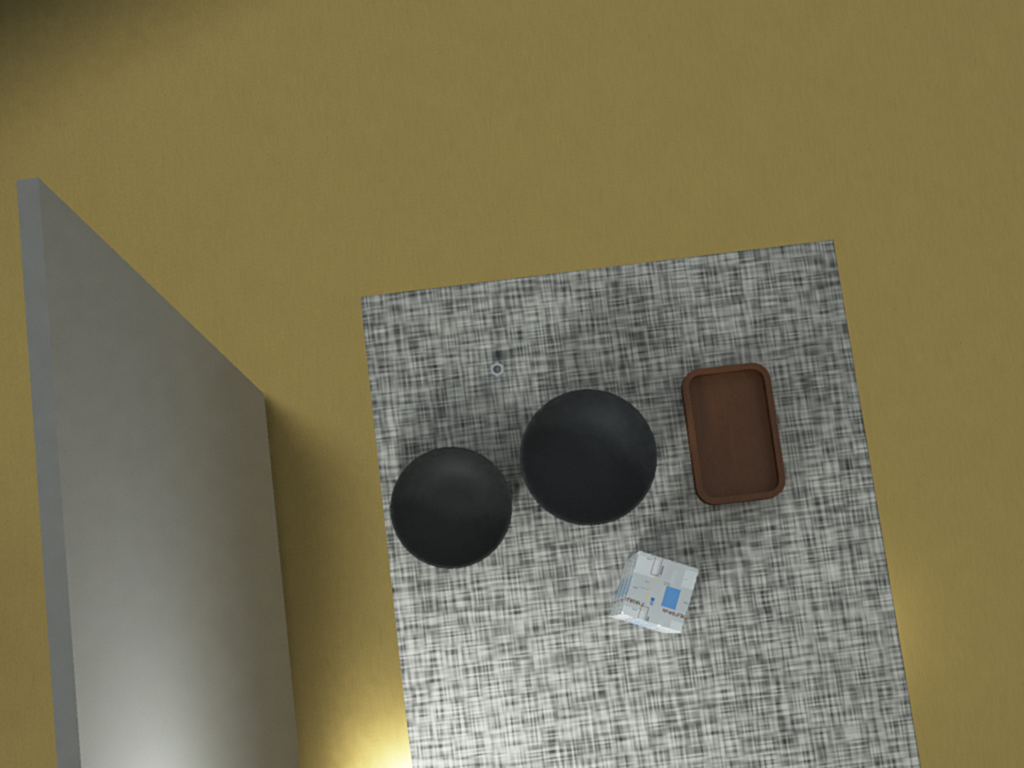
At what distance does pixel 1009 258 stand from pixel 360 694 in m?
1.341

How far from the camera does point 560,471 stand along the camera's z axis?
1.826 metres

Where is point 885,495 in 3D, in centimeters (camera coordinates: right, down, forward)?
(63.2, 18.9, 248.0)

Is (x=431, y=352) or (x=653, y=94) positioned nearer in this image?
(x=431, y=352)

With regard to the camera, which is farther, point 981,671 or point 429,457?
point 981,671

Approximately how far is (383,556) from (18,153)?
0.963m

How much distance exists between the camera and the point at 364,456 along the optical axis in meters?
2.492

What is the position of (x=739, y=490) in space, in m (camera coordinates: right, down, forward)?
(0.283, 0.133, 1.823)

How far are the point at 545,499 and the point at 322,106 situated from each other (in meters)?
1.089

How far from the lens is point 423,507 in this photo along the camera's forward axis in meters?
1.818

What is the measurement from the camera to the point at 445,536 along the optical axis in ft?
5.946

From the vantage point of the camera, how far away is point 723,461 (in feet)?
6.000

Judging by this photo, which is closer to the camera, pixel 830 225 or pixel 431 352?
pixel 431 352

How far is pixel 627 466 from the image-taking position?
1.822 metres

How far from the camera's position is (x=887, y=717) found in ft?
5.837

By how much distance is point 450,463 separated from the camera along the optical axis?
1.816m

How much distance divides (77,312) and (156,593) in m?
0.343
